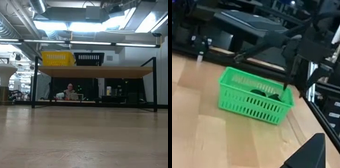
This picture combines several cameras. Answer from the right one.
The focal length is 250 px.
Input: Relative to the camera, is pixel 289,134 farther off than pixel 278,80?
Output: No.
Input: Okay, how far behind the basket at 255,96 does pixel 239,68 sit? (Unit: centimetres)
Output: Approx. 28.4 centimetres.
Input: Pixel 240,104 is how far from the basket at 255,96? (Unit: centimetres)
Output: Approx. 3.5 centimetres.
